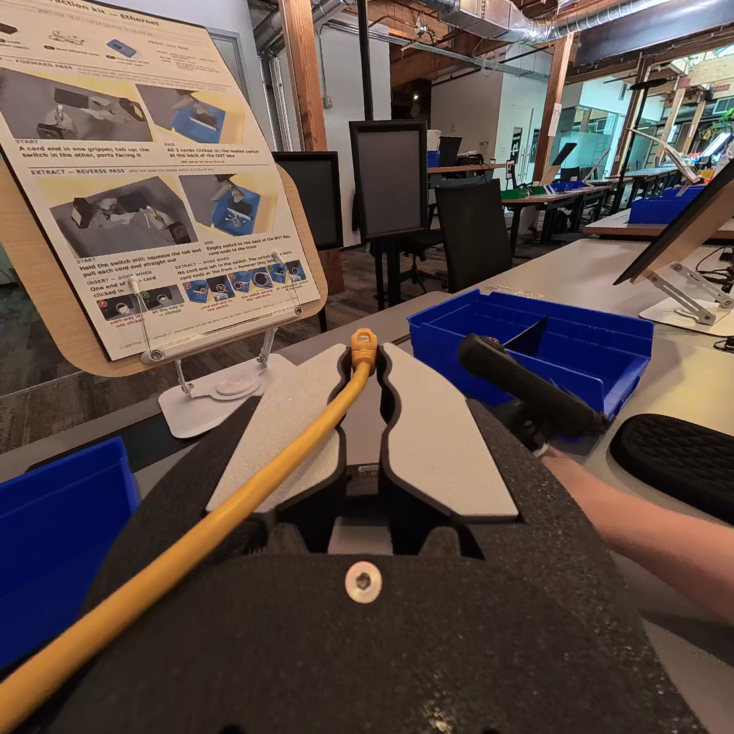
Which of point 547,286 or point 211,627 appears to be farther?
point 547,286

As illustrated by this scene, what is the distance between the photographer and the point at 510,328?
0.59 m

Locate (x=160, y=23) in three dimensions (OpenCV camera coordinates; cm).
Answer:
(-28.2, -47.1, 42.2)

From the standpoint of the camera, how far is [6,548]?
0.26m

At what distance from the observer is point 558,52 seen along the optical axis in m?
4.84

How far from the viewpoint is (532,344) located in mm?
533

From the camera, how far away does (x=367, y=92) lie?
66.47 inches

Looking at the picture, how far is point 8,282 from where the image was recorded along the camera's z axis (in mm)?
4905

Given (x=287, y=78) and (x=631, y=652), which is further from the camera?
(x=287, y=78)

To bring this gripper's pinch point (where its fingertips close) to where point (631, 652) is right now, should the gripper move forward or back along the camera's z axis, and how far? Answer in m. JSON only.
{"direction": "back", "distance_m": 0.098}

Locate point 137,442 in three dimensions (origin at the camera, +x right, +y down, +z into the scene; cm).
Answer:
(-32.7, 10.8, 43.9)

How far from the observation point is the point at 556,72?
194.92 inches

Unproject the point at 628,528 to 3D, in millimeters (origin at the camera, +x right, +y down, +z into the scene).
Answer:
(187, 116, 220)

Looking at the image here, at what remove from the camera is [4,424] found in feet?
5.71

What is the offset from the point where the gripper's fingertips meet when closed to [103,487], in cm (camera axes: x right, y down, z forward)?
(-25.1, 12.3, 15.0)

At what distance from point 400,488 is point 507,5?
651.1 centimetres

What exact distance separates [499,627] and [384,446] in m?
0.04

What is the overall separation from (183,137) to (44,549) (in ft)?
1.56

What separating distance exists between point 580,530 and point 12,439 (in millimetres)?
2490

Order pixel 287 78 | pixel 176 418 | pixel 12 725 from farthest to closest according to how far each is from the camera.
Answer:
pixel 287 78 > pixel 176 418 > pixel 12 725

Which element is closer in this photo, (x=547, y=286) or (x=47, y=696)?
(x=47, y=696)

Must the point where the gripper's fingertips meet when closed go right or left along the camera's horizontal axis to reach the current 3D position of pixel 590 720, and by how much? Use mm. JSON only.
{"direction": "right", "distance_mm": 28}

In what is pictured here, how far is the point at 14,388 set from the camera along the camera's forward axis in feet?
6.91

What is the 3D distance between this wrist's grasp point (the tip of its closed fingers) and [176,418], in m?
0.45

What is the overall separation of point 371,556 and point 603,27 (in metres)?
7.58

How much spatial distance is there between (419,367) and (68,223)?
0.42 m

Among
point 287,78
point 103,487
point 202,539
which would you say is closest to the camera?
point 202,539
